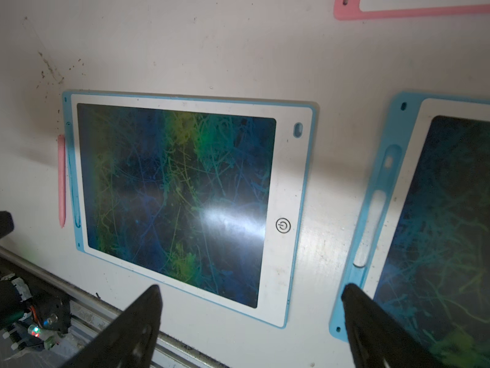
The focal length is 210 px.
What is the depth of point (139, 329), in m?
0.080
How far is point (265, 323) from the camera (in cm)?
20.3
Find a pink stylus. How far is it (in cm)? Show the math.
Location: (60, 137)
Edges: (61, 134), (62, 227)
Size in pixels = √((62 − 61)² + (227 − 134)²) = 93 px
Physical size ≈ 12.2 cm
Depth = focal length × physical size ÷ size in pixels = 210 × 12.2 ÷ 93 = 27.5 cm
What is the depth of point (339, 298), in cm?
17.4
